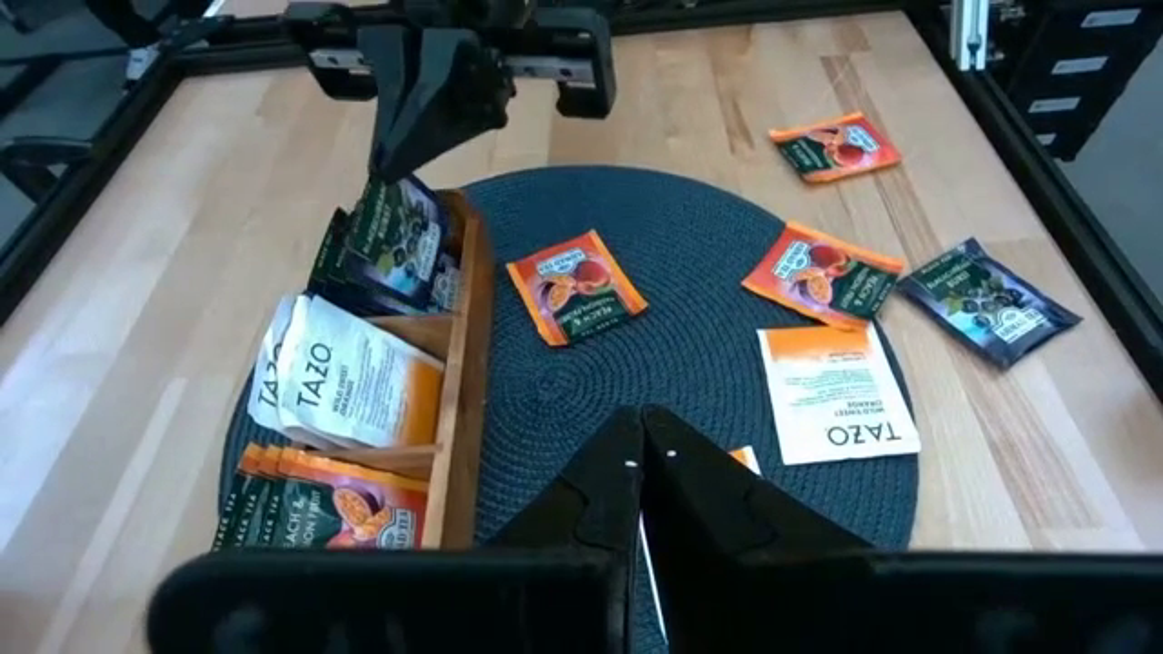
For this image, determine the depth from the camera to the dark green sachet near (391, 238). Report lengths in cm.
It's 33 centimeters away.
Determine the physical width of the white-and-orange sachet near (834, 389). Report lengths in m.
Approximately 0.07 meters.
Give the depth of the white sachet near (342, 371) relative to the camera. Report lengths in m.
Around 0.28 meters.
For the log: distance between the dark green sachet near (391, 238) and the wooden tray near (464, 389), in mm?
That's roughly 101 millimeters.
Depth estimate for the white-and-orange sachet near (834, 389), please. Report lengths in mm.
Somewhere near 314 millimeters.
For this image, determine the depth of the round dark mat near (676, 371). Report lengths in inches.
13 inches from the camera.
